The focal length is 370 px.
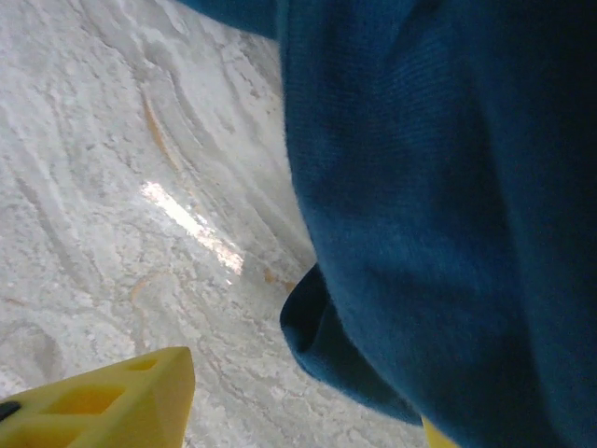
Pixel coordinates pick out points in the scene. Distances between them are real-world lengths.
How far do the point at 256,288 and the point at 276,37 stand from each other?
7.2cm

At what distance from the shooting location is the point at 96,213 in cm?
12.3

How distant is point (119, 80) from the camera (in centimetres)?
11.1

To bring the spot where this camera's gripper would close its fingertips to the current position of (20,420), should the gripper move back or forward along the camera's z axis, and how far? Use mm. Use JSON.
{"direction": "back", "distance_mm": 34}

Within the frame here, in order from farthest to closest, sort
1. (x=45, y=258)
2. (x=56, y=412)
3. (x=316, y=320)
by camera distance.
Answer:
1. (x=45, y=258)
2. (x=316, y=320)
3. (x=56, y=412)

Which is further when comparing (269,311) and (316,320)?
(269,311)

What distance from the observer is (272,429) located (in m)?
0.125

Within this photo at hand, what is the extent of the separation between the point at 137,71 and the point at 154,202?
4.0 cm

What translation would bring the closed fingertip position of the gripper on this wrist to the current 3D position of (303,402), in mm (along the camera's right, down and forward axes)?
(0, 23, 26)

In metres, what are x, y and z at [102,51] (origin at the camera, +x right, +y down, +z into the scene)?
(-0.060, -0.053, 0.110)

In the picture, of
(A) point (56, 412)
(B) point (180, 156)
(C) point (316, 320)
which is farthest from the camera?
(B) point (180, 156)

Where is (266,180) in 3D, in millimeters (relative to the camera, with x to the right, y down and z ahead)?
(-10, -13, 107)

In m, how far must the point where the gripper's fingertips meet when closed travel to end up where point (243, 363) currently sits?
0.036

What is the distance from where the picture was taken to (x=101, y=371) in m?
0.077

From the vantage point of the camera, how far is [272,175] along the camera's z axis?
10.6cm

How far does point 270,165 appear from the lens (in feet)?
0.347

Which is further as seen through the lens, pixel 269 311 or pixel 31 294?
pixel 31 294

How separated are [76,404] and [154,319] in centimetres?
5.7

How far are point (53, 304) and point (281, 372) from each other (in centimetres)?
9.0

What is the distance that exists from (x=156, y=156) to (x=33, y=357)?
3.96 inches

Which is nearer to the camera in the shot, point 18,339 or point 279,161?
point 279,161

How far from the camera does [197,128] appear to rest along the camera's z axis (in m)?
0.109

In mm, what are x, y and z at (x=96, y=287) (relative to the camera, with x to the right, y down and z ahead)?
(-73, 23, 129)

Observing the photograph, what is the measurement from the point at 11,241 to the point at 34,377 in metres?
0.057

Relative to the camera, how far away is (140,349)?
130 millimetres

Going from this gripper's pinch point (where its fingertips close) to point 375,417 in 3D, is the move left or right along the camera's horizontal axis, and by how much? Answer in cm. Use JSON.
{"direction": "right", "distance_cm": 2.3}

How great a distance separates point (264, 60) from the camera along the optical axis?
0.100 metres
